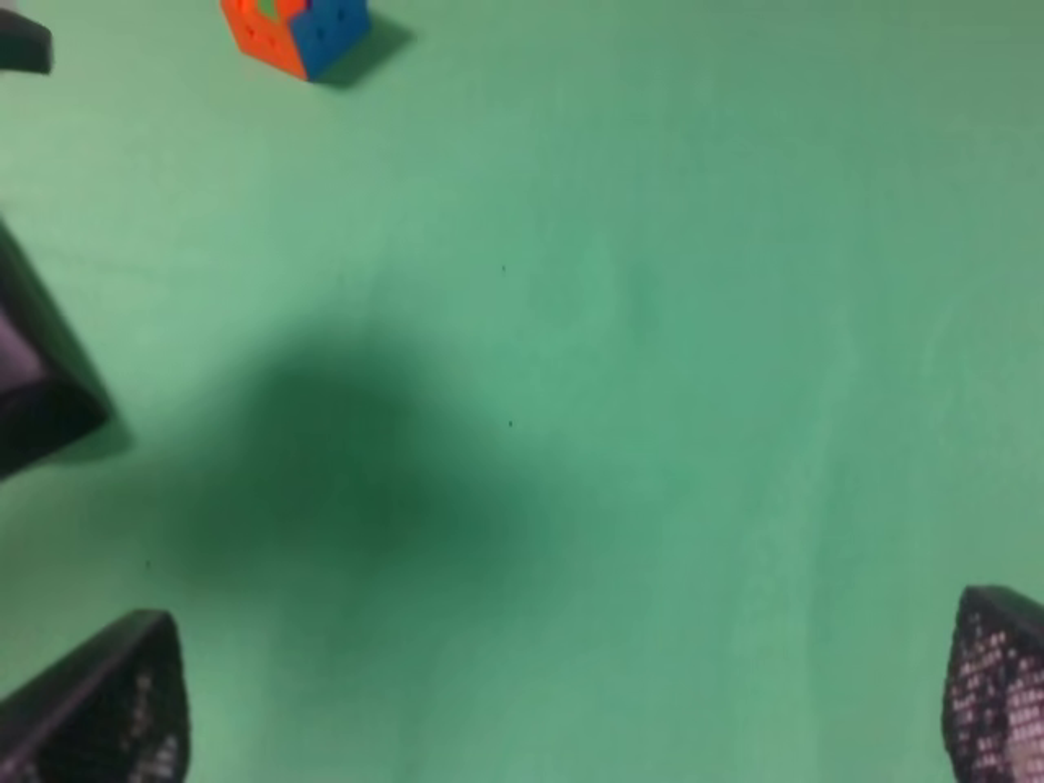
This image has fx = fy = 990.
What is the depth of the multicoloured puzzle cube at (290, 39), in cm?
55.1
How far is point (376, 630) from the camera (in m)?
0.37
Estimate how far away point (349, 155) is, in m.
0.52
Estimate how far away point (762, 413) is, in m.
0.41
